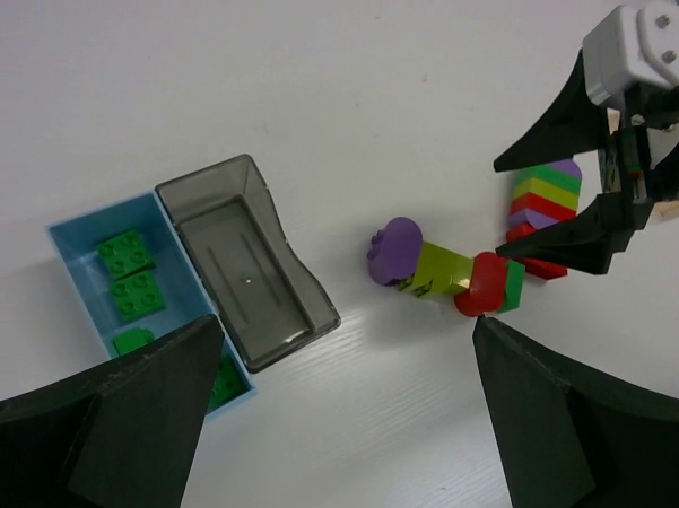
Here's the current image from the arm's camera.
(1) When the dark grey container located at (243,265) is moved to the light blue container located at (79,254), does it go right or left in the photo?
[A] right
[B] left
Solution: [B] left
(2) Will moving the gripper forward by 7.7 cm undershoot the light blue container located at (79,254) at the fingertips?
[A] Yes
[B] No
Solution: [A] Yes
